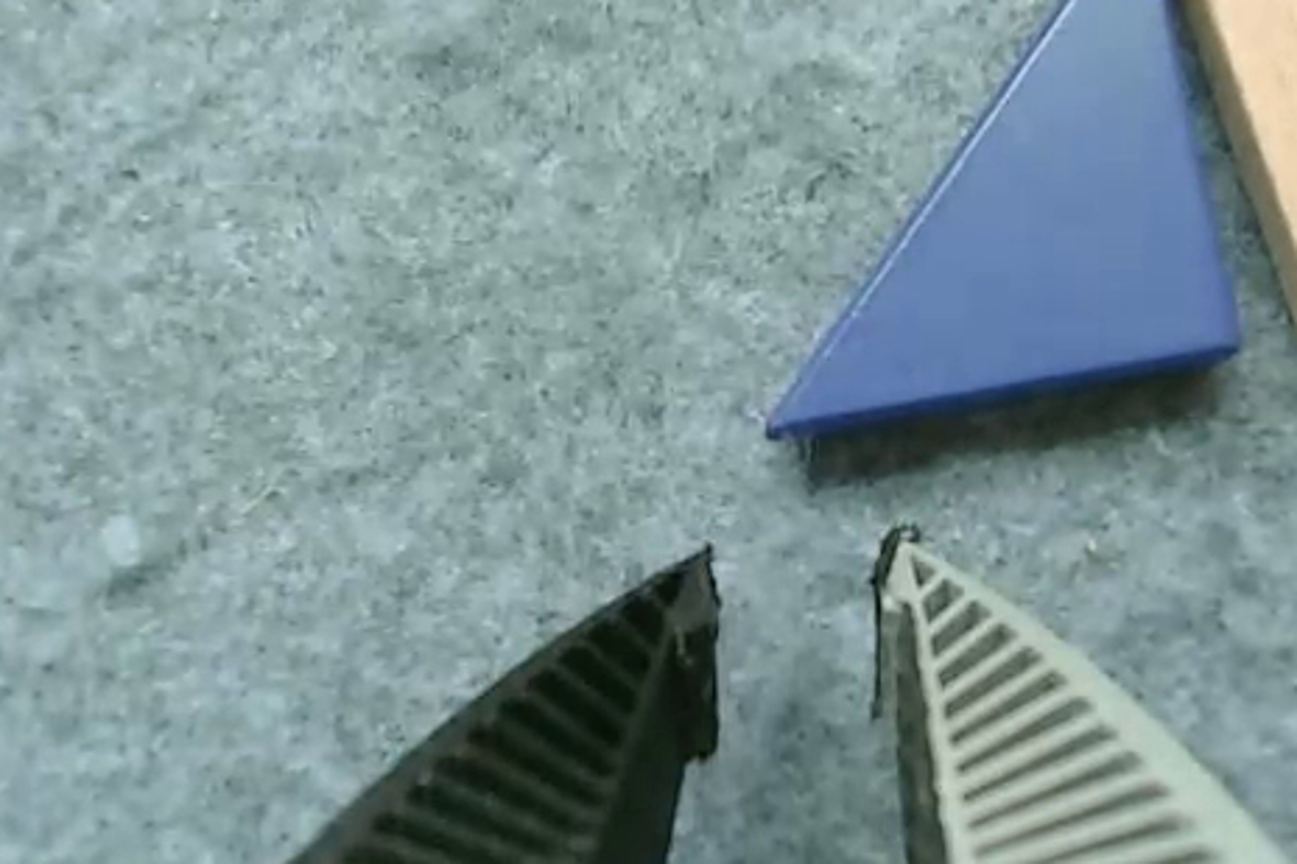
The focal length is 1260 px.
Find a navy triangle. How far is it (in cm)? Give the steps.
Position in the image: (1038, 253)
Opposite edges: (950, 166), (1219, 356)
Apparent size = √((1219 − 950)² + (356 − 166)²) = 329 px
Real size ≈ 3.2 cm
Distance = focal length × real size ÷ apparent size = 1260 × 3.2 ÷ 329 = 12.3 cm
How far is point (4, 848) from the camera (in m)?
0.15
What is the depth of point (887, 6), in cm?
13.9
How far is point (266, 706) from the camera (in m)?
0.14
